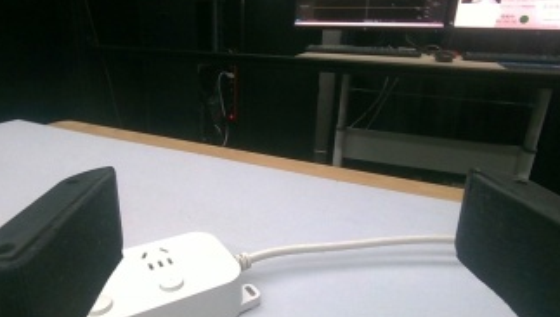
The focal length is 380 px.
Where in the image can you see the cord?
[347,245]

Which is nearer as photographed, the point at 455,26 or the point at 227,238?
the point at 227,238

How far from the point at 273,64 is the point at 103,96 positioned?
2.896 feet

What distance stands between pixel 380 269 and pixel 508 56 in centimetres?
148.7

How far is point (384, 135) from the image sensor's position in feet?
6.05

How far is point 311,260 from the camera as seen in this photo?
1.025 ft

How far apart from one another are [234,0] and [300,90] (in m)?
0.67

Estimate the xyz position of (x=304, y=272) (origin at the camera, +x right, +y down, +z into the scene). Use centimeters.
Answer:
(1.8, 8.9, 29.6)

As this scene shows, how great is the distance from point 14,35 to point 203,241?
59.91 inches

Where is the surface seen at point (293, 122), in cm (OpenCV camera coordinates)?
(7.6, -21.6, 225.3)

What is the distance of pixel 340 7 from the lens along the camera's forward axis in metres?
1.66

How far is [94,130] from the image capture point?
0.67 meters

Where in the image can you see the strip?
[158, 297]

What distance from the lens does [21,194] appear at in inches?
14.91

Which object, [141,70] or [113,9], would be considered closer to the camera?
[113,9]

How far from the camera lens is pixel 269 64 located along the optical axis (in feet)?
3.85

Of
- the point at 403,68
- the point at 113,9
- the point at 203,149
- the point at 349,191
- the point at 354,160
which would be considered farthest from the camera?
the point at 354,160

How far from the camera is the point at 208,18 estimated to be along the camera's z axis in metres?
2.06

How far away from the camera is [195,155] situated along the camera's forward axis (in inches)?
20.85
